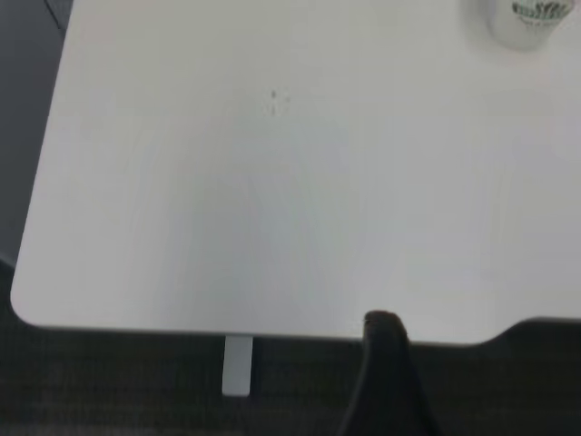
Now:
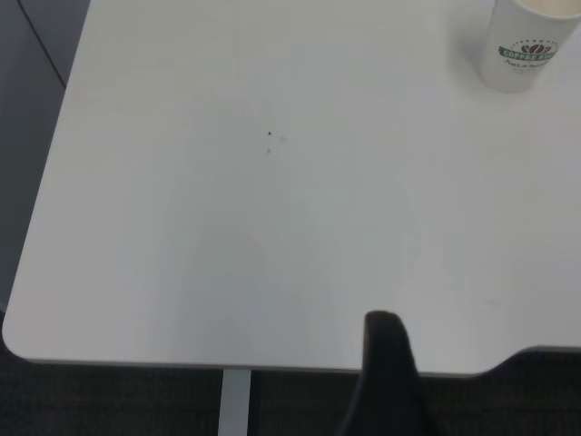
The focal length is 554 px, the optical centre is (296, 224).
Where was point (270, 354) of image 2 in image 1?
[272, 322]
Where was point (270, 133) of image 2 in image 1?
[274, 93]
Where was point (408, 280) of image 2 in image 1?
[410, 249]
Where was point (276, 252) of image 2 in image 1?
[277, 219]
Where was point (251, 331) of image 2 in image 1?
[253, 299]
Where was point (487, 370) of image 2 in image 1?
[485, 340]
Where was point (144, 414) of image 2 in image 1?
[150, 364]
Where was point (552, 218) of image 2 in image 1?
[559, 186]
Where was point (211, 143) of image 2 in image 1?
[211, 106]
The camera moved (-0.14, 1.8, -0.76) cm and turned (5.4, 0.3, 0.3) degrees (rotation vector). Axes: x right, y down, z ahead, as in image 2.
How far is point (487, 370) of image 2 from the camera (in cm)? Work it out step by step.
Same point in image 1: (485, 340)
Lens distortion: small
Without the rotation = (485, 340) rotated by (-5.4, -0.3, -0.3) degrees = (487, 394)
Parallax in y = 394 - 370 = 24 px
Pixels from centre = 394 - 224 = 170 px
Depth = (focal length * move down - pixels from centre * move ahead) / parallax = (554 * 1.8 - 170 * (-0.76)) / 24 = (997.2 - (-129.2)) / 24 = 1126.4 / 24 = 46.9 cm
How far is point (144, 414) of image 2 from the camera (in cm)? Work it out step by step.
Same point in image 1: (150, 364)
Lens distortion: small
Without the rotation = (150, 364) rotated by (-5.4, -0.3, -0.3) degrees = (143, 422)
Parallax in y = 422 - 414 = 8 px, too small to triangulate
Depth by eye ≈ 119.6 cm
